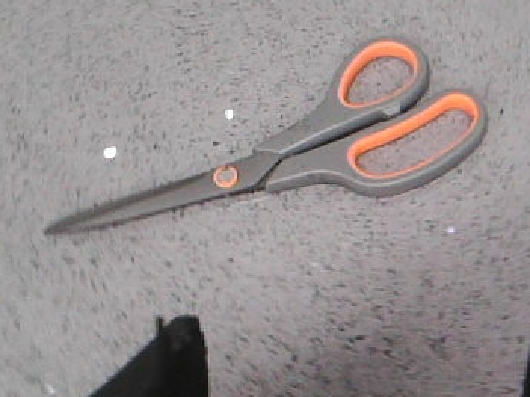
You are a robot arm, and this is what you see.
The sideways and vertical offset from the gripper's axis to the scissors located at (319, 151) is 19 mm to the left and 41 mm down.
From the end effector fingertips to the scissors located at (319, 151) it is 219 mm.
